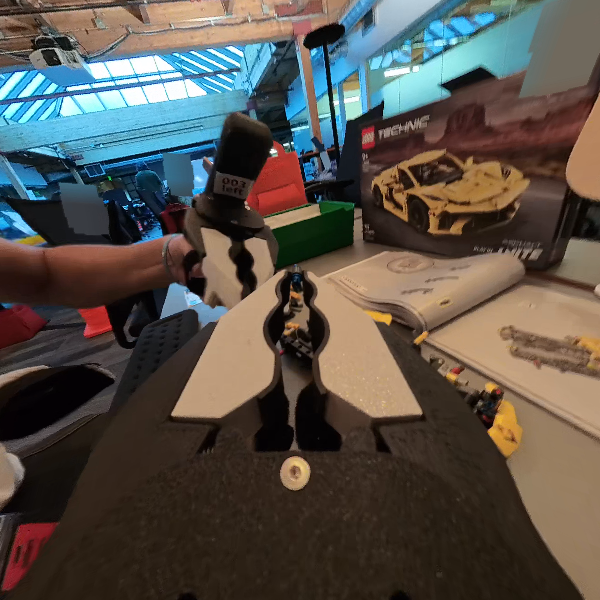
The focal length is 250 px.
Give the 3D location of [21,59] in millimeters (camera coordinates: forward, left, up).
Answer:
(3333, 3692, 3184)

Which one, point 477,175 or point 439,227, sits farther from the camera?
point 439,227

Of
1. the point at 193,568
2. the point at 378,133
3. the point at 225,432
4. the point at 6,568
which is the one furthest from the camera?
the point at 378,133

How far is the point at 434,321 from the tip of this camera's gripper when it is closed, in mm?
230

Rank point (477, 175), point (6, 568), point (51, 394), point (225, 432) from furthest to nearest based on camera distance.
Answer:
1. point (51, 394)
2. point (477, 175)
3. point (6, 568)
4. point (225, 432)

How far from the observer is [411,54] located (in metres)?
4.21

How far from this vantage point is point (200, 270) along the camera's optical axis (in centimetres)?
22.5

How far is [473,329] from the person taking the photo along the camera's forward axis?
0.30 meters

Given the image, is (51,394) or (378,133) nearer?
(51,394)

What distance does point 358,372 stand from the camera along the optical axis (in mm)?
75

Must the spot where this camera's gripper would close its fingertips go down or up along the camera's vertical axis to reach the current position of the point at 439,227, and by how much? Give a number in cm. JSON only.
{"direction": "up", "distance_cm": 12.7}

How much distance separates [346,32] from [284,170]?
5.15m

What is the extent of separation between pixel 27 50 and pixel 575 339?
19.485ft

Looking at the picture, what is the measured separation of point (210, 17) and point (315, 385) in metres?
5.77

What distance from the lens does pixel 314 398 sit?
10.33 inches

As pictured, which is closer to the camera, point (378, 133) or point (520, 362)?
point (520, 362)

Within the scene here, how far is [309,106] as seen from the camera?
14.900 feet

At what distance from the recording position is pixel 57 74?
334.7 centimetres

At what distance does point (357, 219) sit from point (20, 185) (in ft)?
23.37

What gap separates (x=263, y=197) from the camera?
1.09 m

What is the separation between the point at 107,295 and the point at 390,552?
0.44 m

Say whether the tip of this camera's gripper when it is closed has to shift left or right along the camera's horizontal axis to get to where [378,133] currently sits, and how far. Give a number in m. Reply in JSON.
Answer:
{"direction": "right", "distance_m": 0.168}

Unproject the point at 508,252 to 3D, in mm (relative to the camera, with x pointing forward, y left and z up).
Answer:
(410, -339, 78)

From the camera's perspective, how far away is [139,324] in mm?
953

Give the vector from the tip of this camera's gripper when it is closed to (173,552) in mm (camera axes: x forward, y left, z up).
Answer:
(-112, 19, -55)

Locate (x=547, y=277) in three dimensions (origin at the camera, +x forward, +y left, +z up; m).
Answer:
(0.372, -0.365, 0.034)

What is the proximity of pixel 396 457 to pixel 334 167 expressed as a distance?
3936 millimetres
